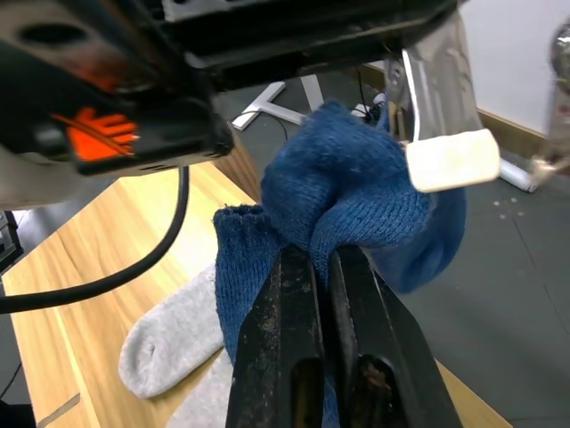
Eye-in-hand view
how far away is the surface at (31, 384) from the camera in this shot
Give it in cm. Answer in JSON.
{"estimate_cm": 34.4}
Give me the depth of the surface at (357, 300). Give it in cm. Answer in JSON.
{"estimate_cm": 6.7}
If I'm looking through this camera, how far away is the surface at (174, 394) in cm? Answer in JSON.
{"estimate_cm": 29.6}
